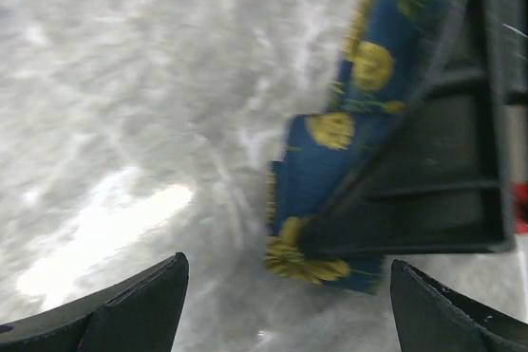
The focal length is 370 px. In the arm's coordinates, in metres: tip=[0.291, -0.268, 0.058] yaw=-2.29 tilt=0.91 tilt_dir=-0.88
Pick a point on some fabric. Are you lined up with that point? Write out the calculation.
Fabric: at (328, 141)
Going straight down, the gripper lands at: (282, 262)
Error right in the picture ≈ 0.016 m
Error up in the picture ≈ 0.050 m
Picture right, in the arm's axes = (cos(yaw), sin(yaw)) = (cos(-2.29), sin(-2.29)) = (-0.659, -0.752)
Picture up, in the arm's axes = (-sin(yaw), cos(yaw)) = (0.752, -0.659)
Move = error right * picture right + error up * picture up = 0.016 * (-0.659, -0.752) + 0.050 * (0.752, -0.659) = (0.027, -0.045) m
Goal = tip + move = (0.291, -0.268) + (0.027, -0.045) = (0.318, -0.313) m
Length of the move = sqrt(0.027^2 + (-0.045)^2) = 0.052 m
Lined up (within 0.02 m)? 0.052 >= 0.02, so no
